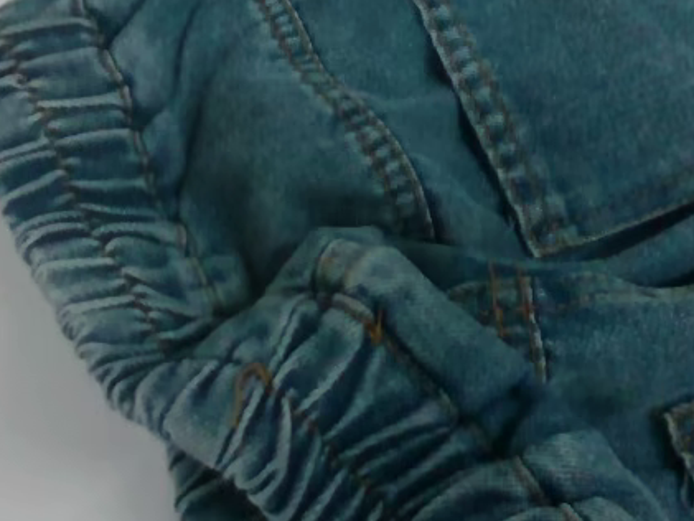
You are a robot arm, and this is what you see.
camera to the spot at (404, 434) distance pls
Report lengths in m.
Maybe 0.238m.
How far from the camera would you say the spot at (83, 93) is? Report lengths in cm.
I'd say 27.0cm.
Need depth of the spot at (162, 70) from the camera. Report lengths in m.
The camera is 0.275m from the spot at (162, 70).
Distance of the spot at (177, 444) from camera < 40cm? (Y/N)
Y
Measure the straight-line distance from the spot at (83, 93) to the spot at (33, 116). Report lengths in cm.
Estimated: 1.5cm.
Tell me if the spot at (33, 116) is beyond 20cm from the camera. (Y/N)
Y
